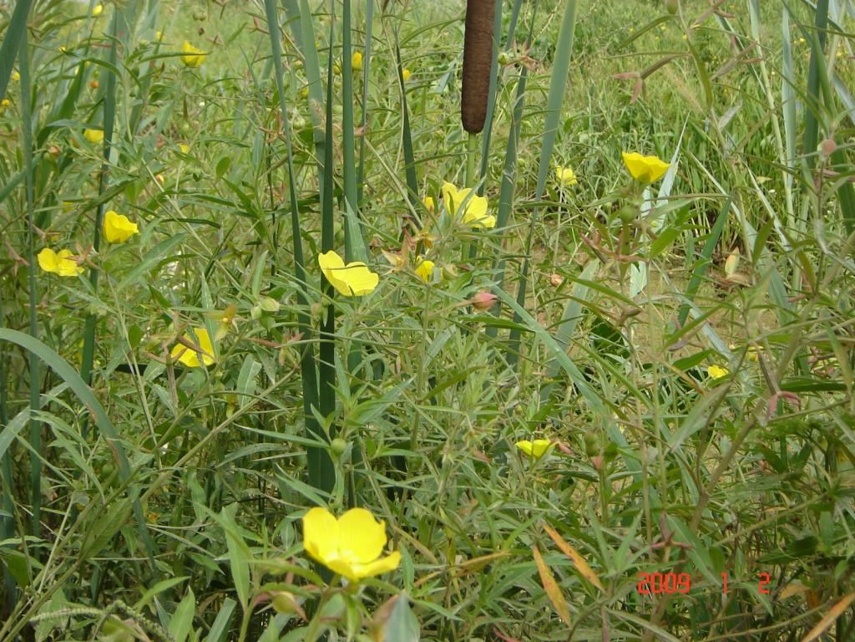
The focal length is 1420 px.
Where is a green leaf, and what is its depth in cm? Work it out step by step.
Position in the image: (237, 555)
Opposite edges: (227, 506), (247, 608)
Apparent size = √((247 − 227)² + (608 − 506)²) = 104 px
Actual size ≈ 5.5 cm
Distance from the camera = focal length × actual size ÷ apparent size = 1420 × 5.5 ÷ 104 = 75.1 cm
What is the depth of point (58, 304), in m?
1.055
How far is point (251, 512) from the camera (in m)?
0.960
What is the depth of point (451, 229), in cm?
88.5
